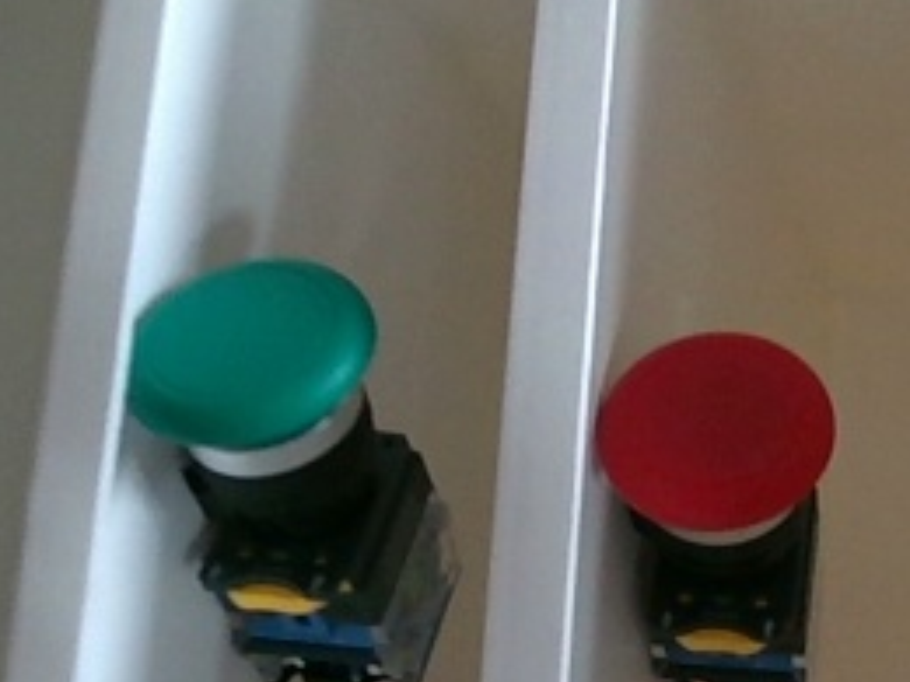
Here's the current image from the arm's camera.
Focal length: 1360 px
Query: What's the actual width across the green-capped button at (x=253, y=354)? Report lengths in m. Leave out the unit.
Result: 0.035
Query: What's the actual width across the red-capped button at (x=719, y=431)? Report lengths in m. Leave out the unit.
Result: 0.037
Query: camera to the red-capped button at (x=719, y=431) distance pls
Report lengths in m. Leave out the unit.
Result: 0.215
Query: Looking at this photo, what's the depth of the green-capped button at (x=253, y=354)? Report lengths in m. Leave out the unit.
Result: 0.203
